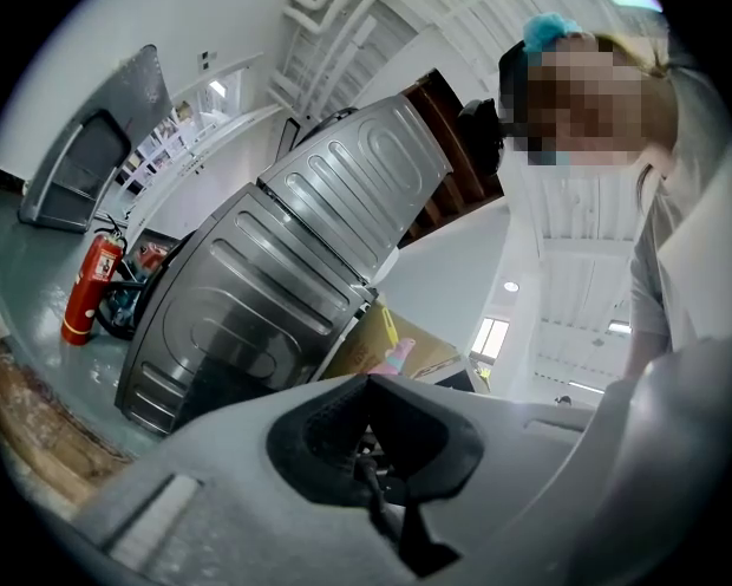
Looking at pixel (308, 305) and pixel (202, 269), the camera sits closer to pixel (202, 269).
Looking at pixel (352, 277) and pixel (456, 212), the camera sits closer to pixel (352, 277).
Looking at pixel (466, 217) and pixel (437, 316), the camera sits closer to pixel (437, 316).
